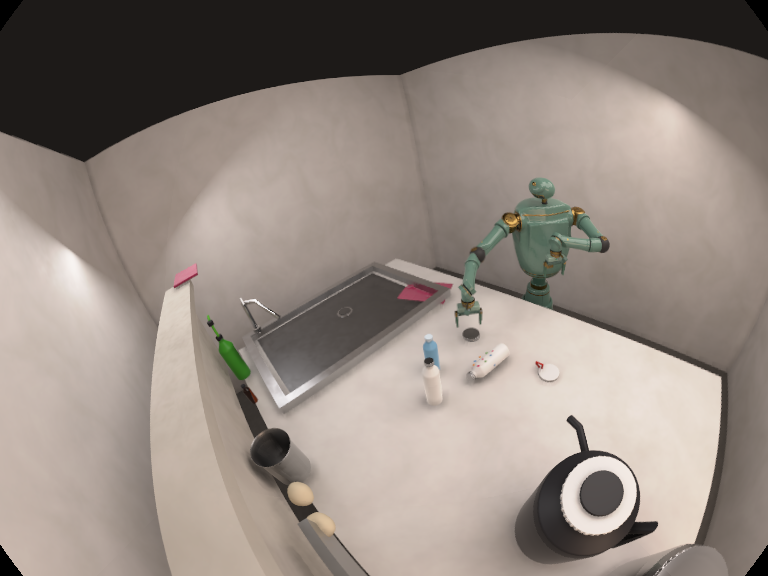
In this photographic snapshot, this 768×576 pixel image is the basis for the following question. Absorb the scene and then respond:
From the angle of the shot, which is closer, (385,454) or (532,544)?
(532,544)

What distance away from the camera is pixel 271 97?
1.937m

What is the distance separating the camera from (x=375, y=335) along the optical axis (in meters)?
1.619

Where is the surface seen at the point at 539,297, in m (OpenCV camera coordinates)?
(1.073, 0.066, 1.716)

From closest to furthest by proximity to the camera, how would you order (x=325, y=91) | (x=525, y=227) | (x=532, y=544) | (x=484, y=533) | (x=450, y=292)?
(x=532, y=544) < (x=484, y=533) < (x=525, y=227) < (x=450, y=292) < (x=325, y=91)

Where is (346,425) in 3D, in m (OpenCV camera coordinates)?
(-0.166, 0.608, 1.122)

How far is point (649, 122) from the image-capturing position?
1.104 m

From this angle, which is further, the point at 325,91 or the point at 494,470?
the point at 325,91

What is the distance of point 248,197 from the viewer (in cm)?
213.5

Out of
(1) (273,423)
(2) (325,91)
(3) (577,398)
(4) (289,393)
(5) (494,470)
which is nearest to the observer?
(5) (494,470)

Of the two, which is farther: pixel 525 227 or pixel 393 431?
pixel 525 227

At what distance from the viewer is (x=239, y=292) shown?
232.2cm

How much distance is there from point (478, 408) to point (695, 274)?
225.3cm

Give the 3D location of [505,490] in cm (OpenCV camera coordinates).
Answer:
(42.0, 70.0, 71.9)

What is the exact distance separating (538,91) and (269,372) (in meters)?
2.922

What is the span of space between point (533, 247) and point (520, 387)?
86.1 centimetres

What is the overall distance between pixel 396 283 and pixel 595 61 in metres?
2.450

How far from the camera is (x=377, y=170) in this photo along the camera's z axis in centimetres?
288.3

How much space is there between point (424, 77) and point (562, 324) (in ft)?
9.248

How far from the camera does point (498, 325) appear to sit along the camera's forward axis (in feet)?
4.768

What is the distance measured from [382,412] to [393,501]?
420 mm

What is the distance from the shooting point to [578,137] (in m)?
1.660

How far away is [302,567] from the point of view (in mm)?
443
